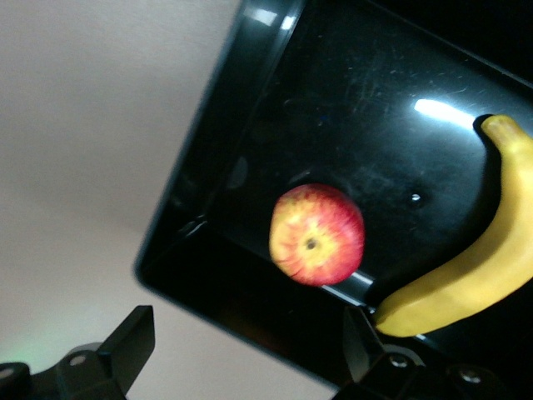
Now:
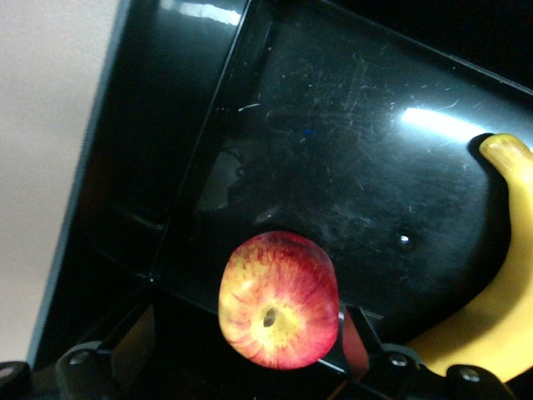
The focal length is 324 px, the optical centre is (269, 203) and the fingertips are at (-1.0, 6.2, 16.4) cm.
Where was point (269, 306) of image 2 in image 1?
[312, 234]
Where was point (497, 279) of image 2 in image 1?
[486, 232]
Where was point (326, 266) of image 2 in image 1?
[355, 208]
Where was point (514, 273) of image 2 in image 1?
[499, 226]
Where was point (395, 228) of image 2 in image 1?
[408, 188]
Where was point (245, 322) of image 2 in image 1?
[293, 244]
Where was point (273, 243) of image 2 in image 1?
[315, 189]
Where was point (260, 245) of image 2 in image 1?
[305, 190]
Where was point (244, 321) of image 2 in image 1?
[292, 243]
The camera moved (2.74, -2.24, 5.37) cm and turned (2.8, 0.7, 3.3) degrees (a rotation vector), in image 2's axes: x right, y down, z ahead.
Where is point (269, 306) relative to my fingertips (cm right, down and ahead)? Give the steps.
Match in image 1: (312, 234)
Lens distortion: small
Without the rotation = (312, 234) rotated by (-2.8, -0.7, -3.3) degrees = (310, 248)
Shift in y = 248 − 306 = -58 px
Pixels from centre = 248 − 203 = 45 px
Depth = (focal length × move down − pixels from centre × move ahead) / shift = (324 × (-2.24) − 45 × 5.37) / (-58) = (-725.76 − 241.65) / (-58) = -967.41 / (-58) = 16.7 cm
Right of the camera = (x − centre x) × depth / focal length = (269 − 269) × 16.7 / 324 = 0.0 cm
Down from the camera = (y − centre y) × depth / focal length = (306 − 203) × 16.7 / 324 = 5.3 cm
Offset = (right, down, depth) − fingertips = (0.0, 5.3, 16.7) − (-1.0, 6.2, 16.4) = (1.0, -0.9, 0.3) cm
If I closed now, would that point be between the fingertips? yes
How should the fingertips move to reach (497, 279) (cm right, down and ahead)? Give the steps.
Match in image 1: (486, 232)
Lens distortion: small
Without the rotation = (486, 232) rotated by (-2.8, -0.7, -3.3) degrees = (483, 235)
Shift in y = 235 − 279 = -44 px
Pixels from centre = 235 − 203 = 32 px
Depth = (focal length × move down − pixels from centre × move ahead) / shift = (324 × (-2.24) − 32 × 5.37) / (-44) = (-725.76 − 171.84) / (-44) = -897.6 / (-44) = 20.4 cm
Right of the camera ≈ 14.6 cm
Down from the camera ≈ 4.8 cm
Offset = (right, down, depth) − fingertips = (14.6, 4.8, 20.4) − (-1.0, 6.2, 16.4) = (15.6, -1.4, 4.0) cm
If I closed now, would that point be between the fingertips? no
